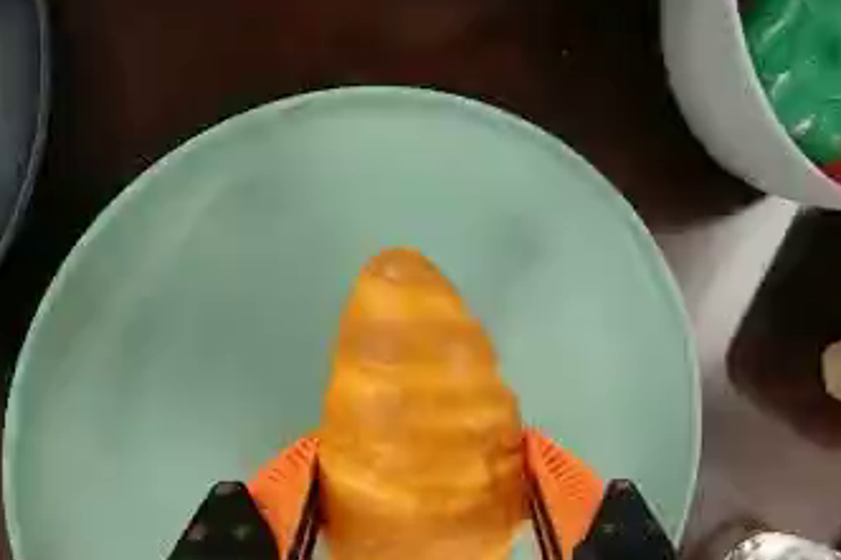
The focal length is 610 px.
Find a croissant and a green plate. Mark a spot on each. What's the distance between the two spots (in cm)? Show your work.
Croissant: at (419, 414), depth ≈ 16.2 cm
Green plate: at (173, 363), depth ≈ 20.1 cm
Offset in the image plane ≈ 8.3 cm
Depth offset = 20.1 − 16.2 = 3.9 cm
Distance = √(offset in the image plane² + depth offset²) = √(8.3² + 3.9²) = 9.2 cm
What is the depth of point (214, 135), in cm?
18.9
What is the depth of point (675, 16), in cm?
22.2
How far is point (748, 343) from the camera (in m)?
0.290
